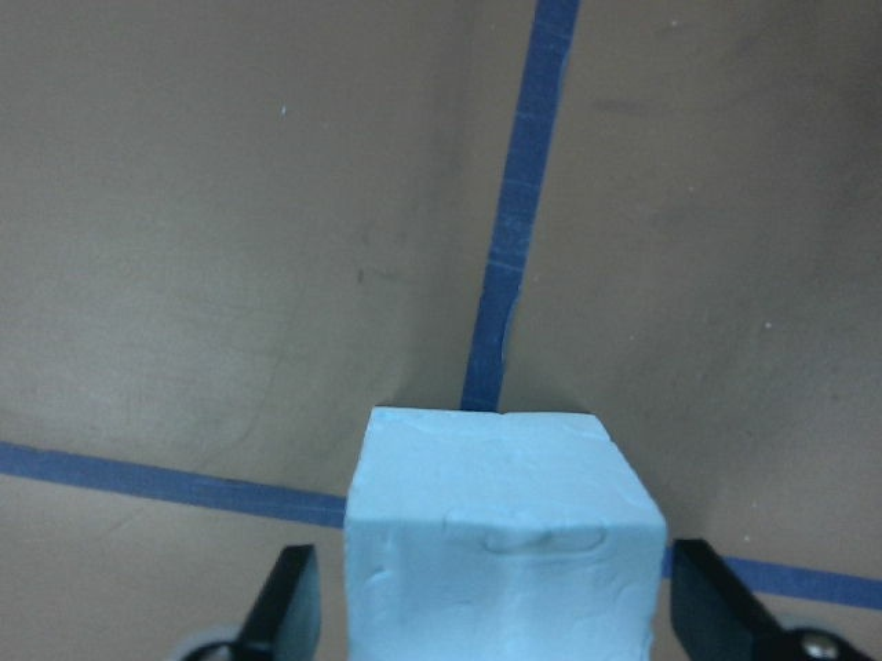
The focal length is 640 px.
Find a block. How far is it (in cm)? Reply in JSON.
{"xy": [506, 536], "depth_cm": 11.9}
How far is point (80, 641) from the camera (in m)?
0.193
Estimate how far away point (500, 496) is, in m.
0.128
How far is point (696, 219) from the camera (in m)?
0.164
